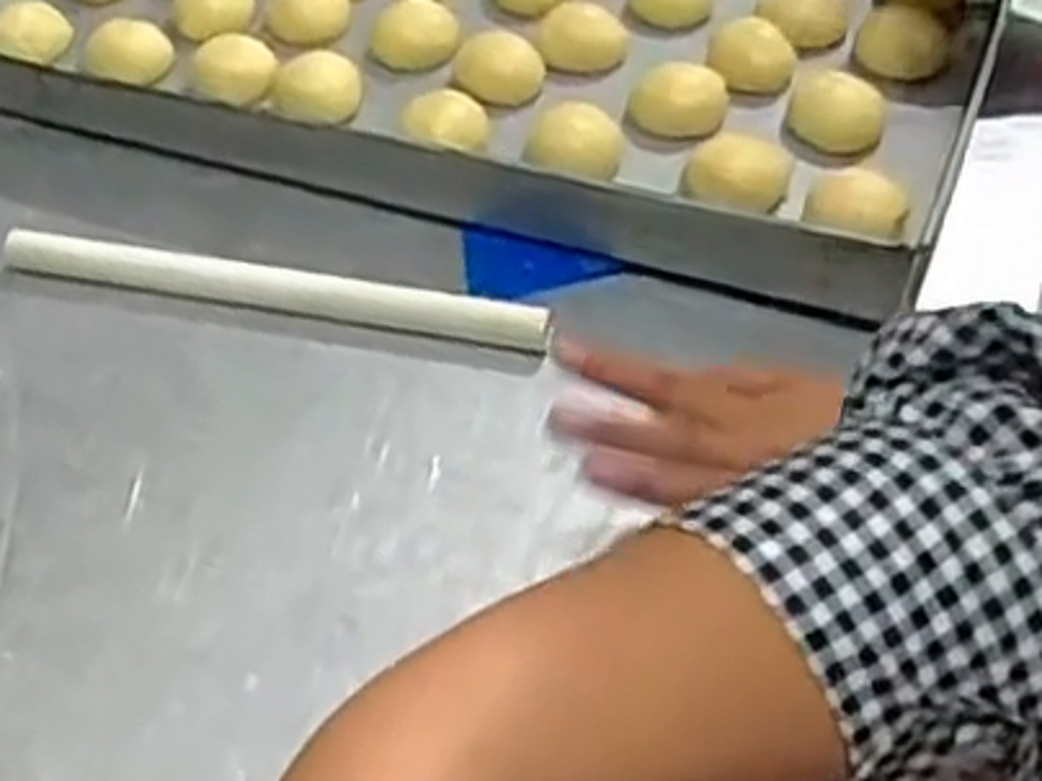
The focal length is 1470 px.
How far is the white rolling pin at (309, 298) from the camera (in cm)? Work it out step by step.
Opposite edges: (1, 247), (551, 333)
Physical size ≈ 27.6 cm
Apparent size = √((551 - 1)² + (333 - 247)²) = 557 px
Distance = focal length · physical size / apparent size = 1470 · 27.6 / 557 = 72.8 cm
